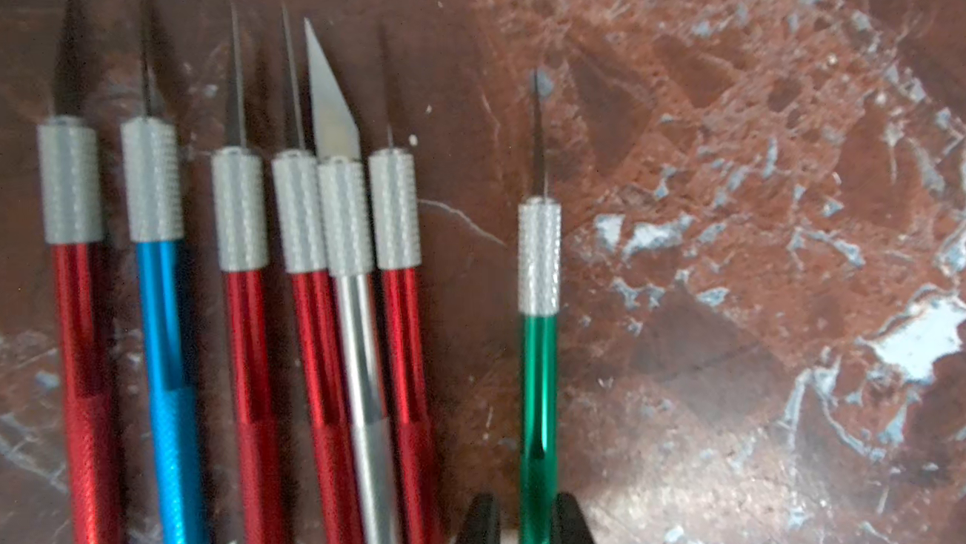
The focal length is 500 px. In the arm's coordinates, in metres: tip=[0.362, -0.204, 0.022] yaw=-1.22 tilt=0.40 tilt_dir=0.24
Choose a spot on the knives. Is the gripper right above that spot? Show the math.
Knives: pixel (251, 370)
Going straight down, the gripper lands at: (522, 501)
Gap right in the image ≈ -0.052 m
Gap up in the image ≈ 0.027 m
Image right, in the arm's axes = (cos(yaw), sin(yaw)) = (cos(-1.22), sin(-1.22)) = (0.344, -0.939)
Image up, in the arm's axes = (-sin(yaw), cos(yaw)) = (0.939, 0.344)
Move = gap right × image right + gap up × image up = -0.052 × (0.344, -0.939) + 0.027 × (0.939, 0.344) = (0.007, 0.058) m
Goal = tip + move = (0.362, -0.204) + (0.007, 0.058) = (0.369, -0.146) m
Distance to move = √(0.007² + 0.058²) = 0.058 m
Lined up (within 0.02 m)? 0.058 ≥ 0.02, so no
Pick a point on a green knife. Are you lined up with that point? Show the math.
Green knife: pixel (540, 382)
Going straight down, the gripper lands at: (522, 501)
Gap right in the image ≈ 0.003 m
Gap up in the image ≈ 0.023 m
Image right, in the arm's axes = (cos(yaw), sin(yaw)) = (cos(-1.22), sin(-1.22)) = (0.344, -0.939)
Image up, in the arm's axes = (-sin(yaw), cos(yaw)) = (0.939, 0.344)
Move = gap right × image right + gap up × image up = 0.003 × (0.344, -0.939) + 0.023 × (0.939, 0.344) = (0.023, 0.005) m
Goal = tip + move = (0.362, -0.204) + (0.023, 0.005) = (0.385, -0.199) m
Distance to move = √(0.023² + 0.005²) = 0.024 m
Lined up (within 0.02 m)? 0.024 ≥ 0.02, so no
